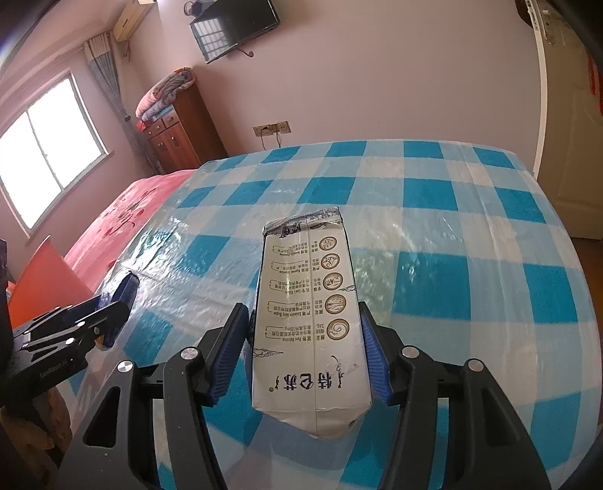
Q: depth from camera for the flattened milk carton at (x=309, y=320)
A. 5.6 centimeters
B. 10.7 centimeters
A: B. 10.7 centimeters
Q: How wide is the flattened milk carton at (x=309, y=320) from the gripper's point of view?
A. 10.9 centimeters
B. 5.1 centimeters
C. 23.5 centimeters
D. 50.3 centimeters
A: B. 5.1 centimeters
